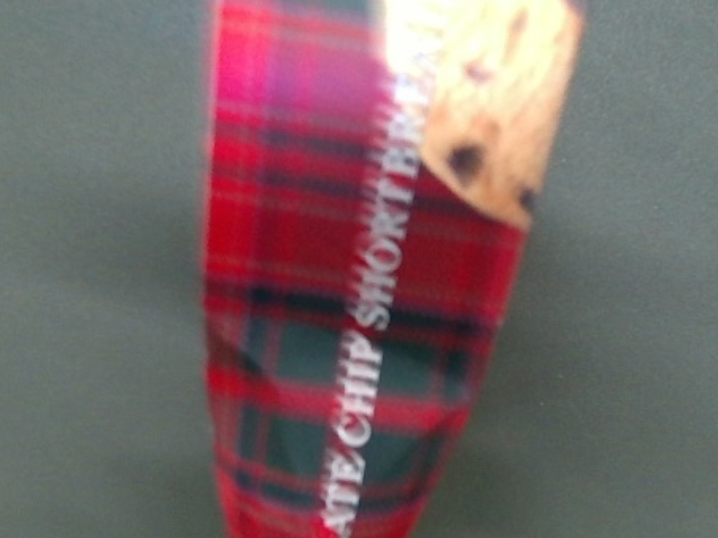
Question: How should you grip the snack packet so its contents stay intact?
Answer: Gently, without squeezing hard

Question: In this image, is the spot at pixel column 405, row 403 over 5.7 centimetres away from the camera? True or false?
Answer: True.

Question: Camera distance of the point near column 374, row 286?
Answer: In this image, the depth of the point near column 374, row 286 is roughly 9.1 centimetres.

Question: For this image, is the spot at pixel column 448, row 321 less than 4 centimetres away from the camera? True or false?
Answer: False.

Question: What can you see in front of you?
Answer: A shortbread packet on a grey surface

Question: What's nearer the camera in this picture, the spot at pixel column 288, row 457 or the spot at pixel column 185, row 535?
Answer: Between the spot at pixel column 288, row 457 and the spot at pixel column 185, row 535, the one more in the foreground is the spot at pixel column 288, row 457.

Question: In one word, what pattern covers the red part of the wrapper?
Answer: Tartan

